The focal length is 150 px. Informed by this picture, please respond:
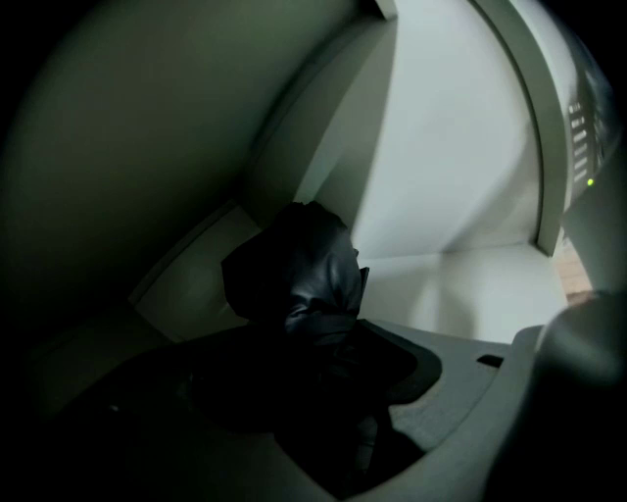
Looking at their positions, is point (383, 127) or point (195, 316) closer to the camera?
point (383, 127)

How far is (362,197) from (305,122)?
0.090 meters

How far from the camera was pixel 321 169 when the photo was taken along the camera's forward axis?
0.453 ft

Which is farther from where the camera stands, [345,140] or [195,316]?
[195,316]

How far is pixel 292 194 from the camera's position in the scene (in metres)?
0.187

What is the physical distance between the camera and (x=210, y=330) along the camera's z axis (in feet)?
0.734

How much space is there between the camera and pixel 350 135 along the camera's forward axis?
3.95 inches

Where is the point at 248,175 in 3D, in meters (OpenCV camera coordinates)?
(-0.103, -0.116, 0.205)

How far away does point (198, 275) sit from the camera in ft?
0.748

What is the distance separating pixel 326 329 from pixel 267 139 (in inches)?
7.72

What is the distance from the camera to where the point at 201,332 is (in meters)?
0.213

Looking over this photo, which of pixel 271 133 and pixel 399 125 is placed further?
pixel 271 133

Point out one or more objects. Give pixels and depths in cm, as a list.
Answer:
- black folded umbrella (294, 279): 9.6 cm

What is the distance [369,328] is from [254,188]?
0.799 ft

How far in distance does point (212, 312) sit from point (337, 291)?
0.853 ft

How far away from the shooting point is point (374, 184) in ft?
0.409

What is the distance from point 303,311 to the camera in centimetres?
9.3

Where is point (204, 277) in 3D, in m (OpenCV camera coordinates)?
(-0.203, 0.051, 0.234)
